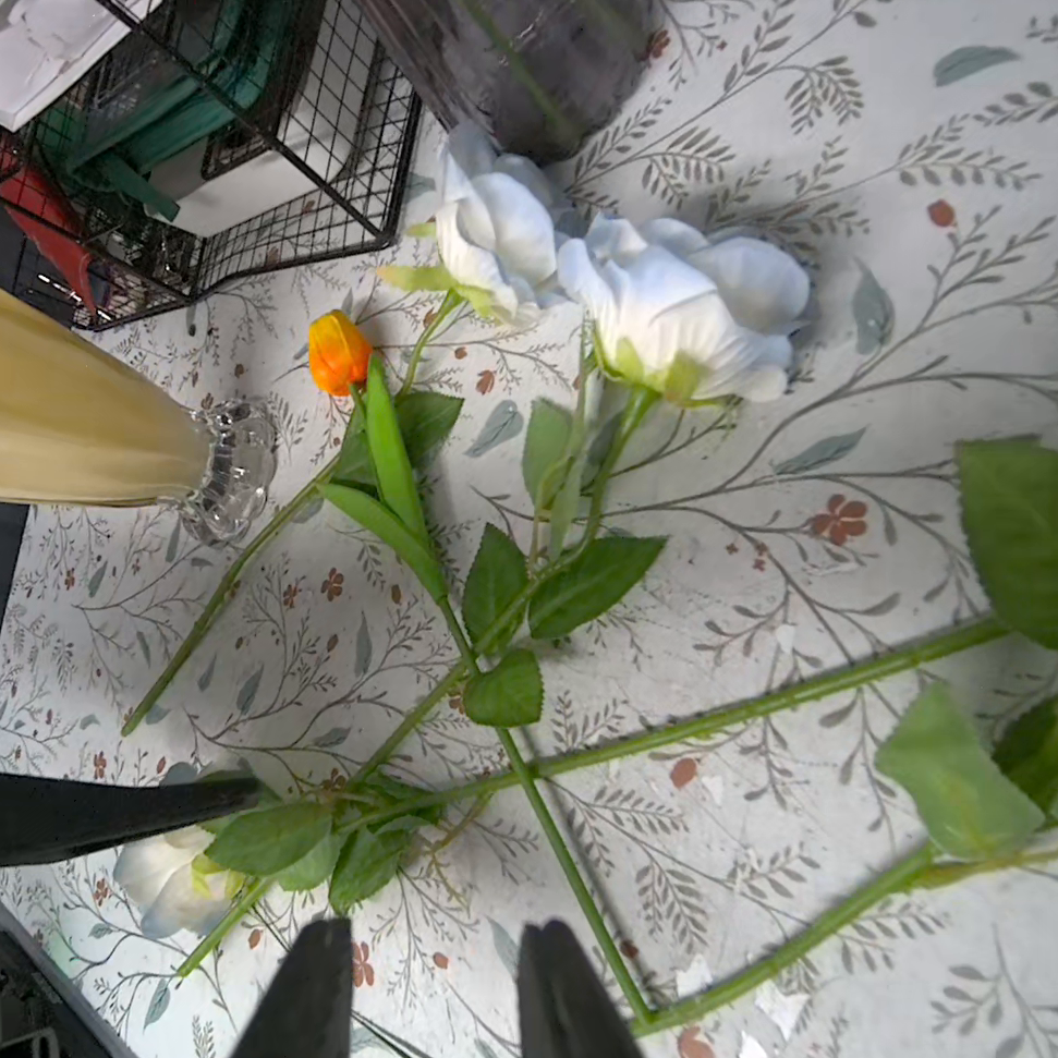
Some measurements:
Scanning this photo from top to bottom, which do you reach first, the large bluish-white rose at (694, 305) or the green stem at (904, 873)?
the large bluish-white rose

Would the lens need a shorter focus distance for the large bluish-white rose at (694, 305) than for the small orange bud at (338, 351)?
yes

A curtain drawn sideways across the camera's view hides the large bluish-white rose at (694, 305) sooner than the green stem at (904, 873). Was it drawn from the right or left?
left

Would the green stem at (904, 873) lead if the green stem at (904, 873) and the small orange bud at (338, 351) got reeled in toward the camera together?
yes

